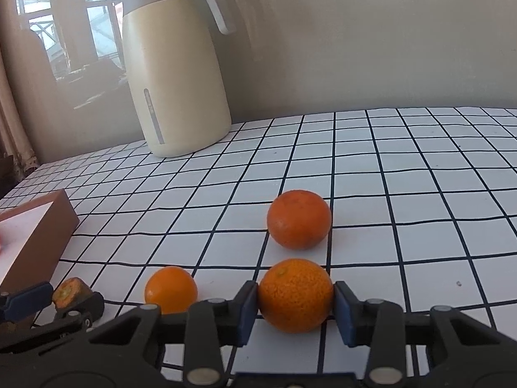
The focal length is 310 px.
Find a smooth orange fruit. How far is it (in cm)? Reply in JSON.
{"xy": [295, 291], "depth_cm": 12.6}
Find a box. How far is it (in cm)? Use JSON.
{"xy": [34, 231], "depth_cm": 21.0}
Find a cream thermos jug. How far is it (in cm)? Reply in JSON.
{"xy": [173, 72], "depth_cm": 33.9}
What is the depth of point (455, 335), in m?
0.070
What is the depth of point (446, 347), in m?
0.066
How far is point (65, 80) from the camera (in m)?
0.485
